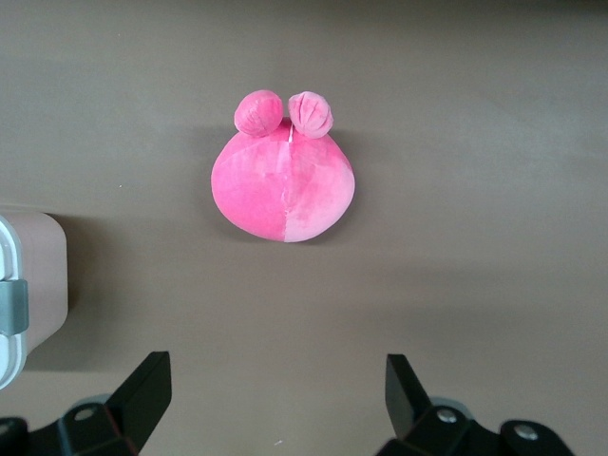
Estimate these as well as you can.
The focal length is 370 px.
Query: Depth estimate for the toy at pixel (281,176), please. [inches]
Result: 16.9
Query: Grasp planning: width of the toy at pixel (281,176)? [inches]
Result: 6.9
